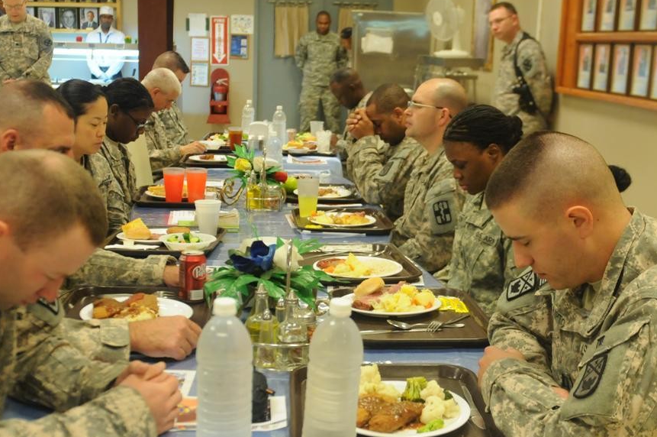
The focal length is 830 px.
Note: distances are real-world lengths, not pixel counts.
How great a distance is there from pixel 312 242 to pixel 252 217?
4.78ft

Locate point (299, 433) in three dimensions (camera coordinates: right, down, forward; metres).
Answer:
(-0.05, 0.36, 1.39)

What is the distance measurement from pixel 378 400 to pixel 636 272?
0.51 metres

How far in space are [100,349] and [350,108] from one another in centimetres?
507

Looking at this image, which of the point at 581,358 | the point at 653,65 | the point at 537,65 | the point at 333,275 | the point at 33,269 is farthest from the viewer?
the point at 537,65

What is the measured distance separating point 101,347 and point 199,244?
1.10 meters

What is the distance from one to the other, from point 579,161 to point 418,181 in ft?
6.80

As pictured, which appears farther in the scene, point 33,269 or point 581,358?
point 581,358

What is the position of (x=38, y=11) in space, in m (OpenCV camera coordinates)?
(-3.51, -2.49, 10.04)

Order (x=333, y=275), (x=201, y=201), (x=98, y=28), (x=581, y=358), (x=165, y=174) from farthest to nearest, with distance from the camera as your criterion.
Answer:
(x=98, y=28), (x=165, y=174), (x=201, y=201), (x=333, y=275), (x=581, y=358)

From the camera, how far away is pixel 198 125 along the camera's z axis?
10.8m

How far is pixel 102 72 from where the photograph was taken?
9.95 meters

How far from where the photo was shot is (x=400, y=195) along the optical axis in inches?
158

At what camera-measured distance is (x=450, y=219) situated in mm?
3150

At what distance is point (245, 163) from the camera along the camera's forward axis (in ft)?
11.9

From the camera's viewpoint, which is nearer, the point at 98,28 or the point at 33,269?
the point at 33,269

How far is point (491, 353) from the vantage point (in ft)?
5.42

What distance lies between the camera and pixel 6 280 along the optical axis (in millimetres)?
1194

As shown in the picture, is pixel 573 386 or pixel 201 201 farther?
pixel 201 201

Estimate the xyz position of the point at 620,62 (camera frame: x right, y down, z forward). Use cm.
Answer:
(172, -92, 493)

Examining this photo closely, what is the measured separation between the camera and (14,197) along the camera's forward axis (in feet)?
3.81

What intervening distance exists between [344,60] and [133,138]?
6.50 metres

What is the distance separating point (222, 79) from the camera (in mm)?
10508
